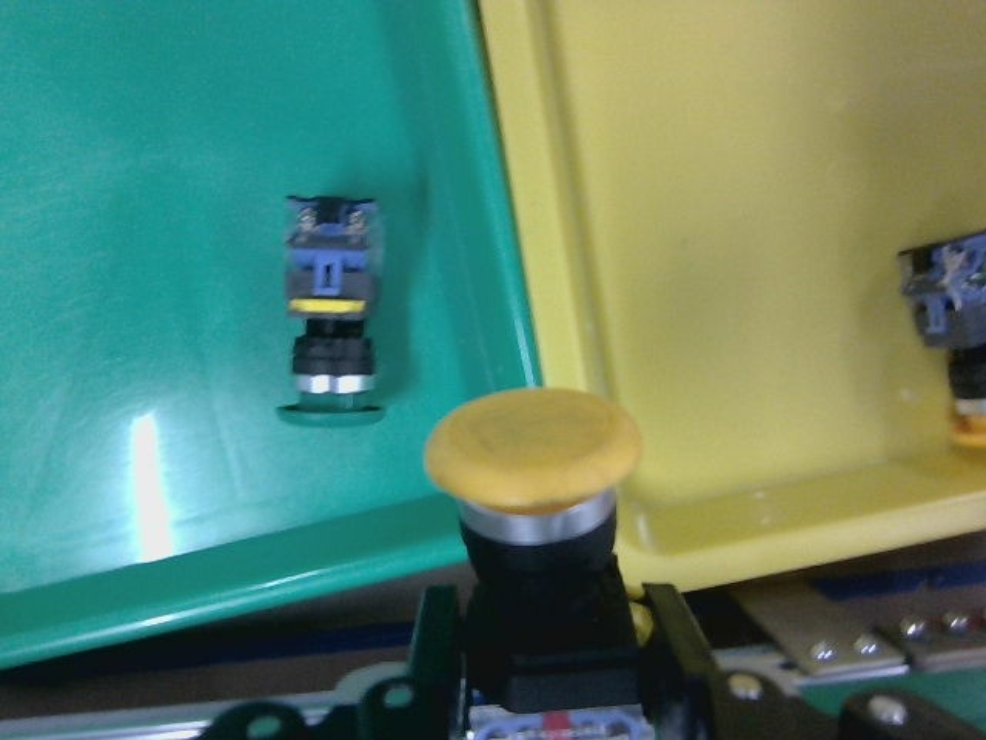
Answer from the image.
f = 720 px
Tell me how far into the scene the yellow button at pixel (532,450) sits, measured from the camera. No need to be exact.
124 mm.
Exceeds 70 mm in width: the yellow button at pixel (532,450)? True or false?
False.
